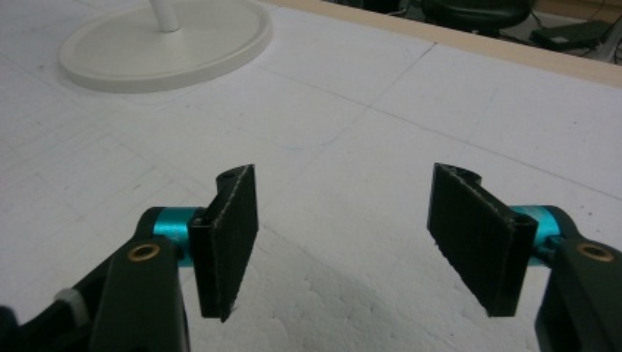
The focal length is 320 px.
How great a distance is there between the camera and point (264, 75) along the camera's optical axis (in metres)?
0.274

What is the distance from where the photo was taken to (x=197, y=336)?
0.129 meters

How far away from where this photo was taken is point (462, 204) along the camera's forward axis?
8.5 cm

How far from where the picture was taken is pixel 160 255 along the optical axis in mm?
64

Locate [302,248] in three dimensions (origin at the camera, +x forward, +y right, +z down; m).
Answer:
(0.155, -0.004, 0.035)

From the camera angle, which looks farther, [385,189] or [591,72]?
[591,72]

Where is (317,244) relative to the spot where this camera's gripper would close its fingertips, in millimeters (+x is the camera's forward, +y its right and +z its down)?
(44, -5, 27)

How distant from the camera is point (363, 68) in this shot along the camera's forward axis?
0.276 m

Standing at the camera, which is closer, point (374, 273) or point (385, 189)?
point (374, 273)

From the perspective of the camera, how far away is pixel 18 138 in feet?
0.746

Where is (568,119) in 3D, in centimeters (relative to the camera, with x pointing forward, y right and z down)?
(21.6, 17.6, -3.8)

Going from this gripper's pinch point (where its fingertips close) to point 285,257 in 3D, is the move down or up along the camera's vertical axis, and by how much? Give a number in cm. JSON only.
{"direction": "down", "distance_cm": 3.2}

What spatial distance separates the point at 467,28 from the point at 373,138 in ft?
2.944

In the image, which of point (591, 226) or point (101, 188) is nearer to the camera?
point (591, 226)

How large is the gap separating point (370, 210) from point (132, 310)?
0.133m

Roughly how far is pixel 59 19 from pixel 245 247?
18.63 inches

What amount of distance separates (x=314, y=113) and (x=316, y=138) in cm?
2.8

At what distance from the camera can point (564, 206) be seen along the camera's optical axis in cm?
16.6

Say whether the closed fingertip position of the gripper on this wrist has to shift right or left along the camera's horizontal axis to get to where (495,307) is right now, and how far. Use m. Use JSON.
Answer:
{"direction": "right", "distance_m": 0.033}

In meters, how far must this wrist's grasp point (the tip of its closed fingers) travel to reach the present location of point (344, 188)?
0.070

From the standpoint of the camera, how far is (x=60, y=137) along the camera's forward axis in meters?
0.226

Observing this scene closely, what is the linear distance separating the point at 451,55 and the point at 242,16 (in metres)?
0.217

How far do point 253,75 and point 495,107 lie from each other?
7.57 inches

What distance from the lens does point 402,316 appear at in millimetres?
131

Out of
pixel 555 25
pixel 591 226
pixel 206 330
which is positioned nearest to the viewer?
pixel 206 330

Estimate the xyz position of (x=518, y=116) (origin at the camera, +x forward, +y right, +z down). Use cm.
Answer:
(22.0, 14.5, -4.1)

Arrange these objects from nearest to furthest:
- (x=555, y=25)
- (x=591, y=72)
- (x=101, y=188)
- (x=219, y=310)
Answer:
1. (x=219, y=310)
2. (x=101, y=188)
3. (x=591, y=72)
4. (x=555, y=25)
